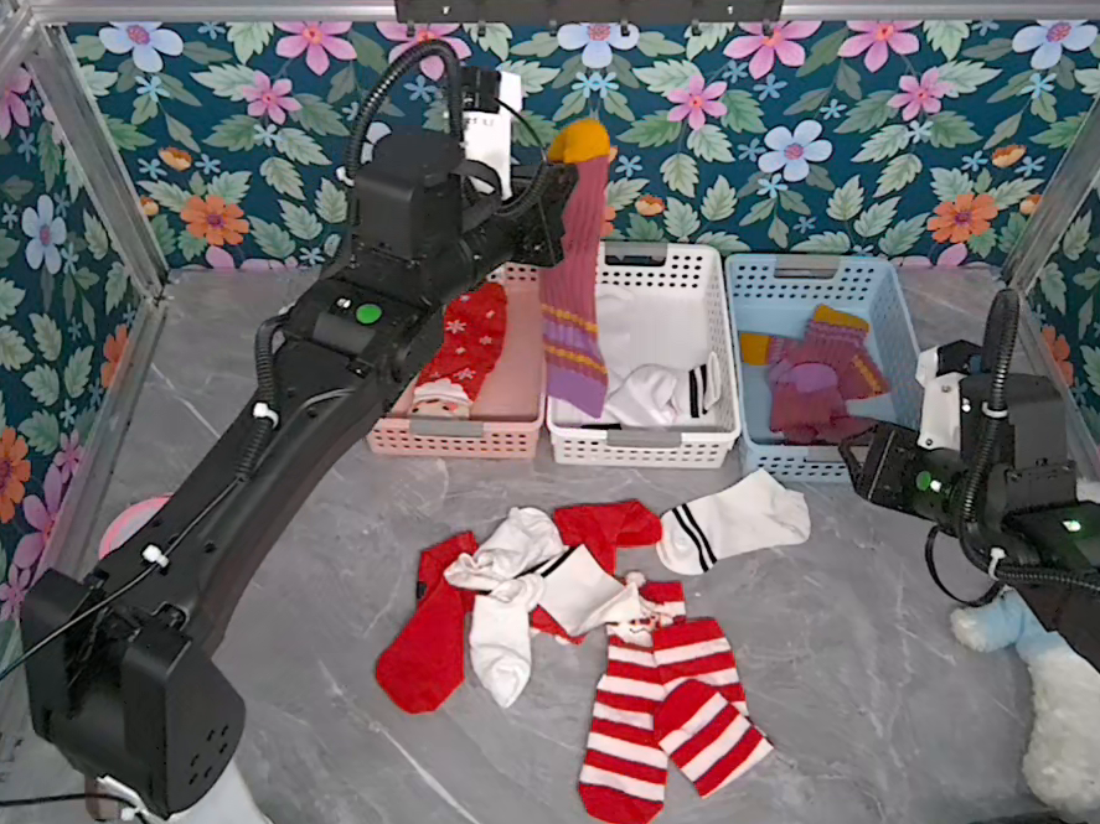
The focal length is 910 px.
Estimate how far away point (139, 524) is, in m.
0.961
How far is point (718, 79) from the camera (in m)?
1.042
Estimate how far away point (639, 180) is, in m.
1.149
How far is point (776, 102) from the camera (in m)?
1.067
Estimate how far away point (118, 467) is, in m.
1.044
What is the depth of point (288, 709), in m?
0.870
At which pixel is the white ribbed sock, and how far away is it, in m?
(523, 569), 0.922 m
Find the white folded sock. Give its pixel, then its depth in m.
(758, 512), 0.991 m
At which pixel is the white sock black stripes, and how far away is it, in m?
(703, 381), 1.077 m
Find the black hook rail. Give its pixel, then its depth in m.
(626, 8), 0.931 m
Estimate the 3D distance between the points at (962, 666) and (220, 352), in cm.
90.9
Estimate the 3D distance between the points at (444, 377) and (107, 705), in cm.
64.4
